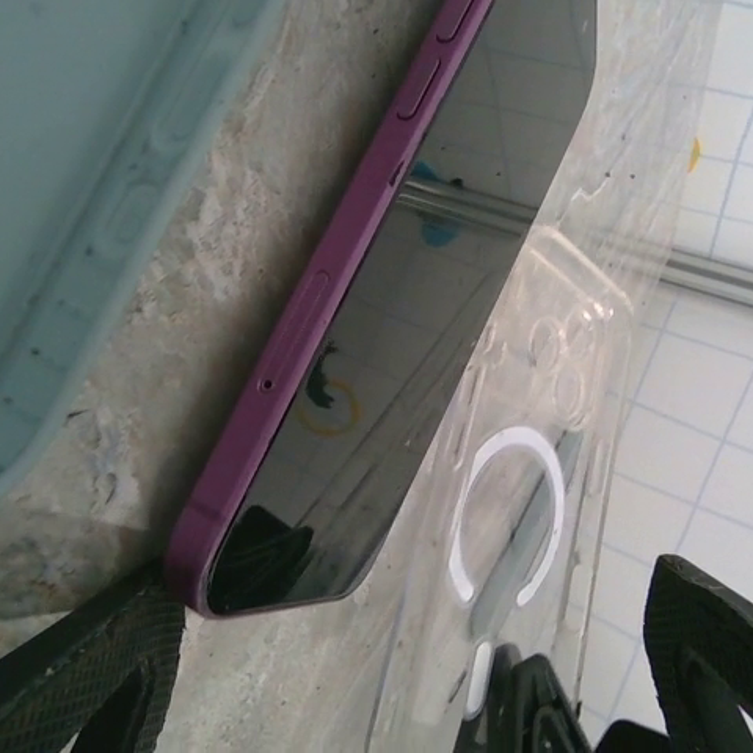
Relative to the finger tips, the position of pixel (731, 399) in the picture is higher.
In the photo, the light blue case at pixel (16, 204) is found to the left of the gripper.
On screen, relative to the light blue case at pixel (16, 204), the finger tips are lower.
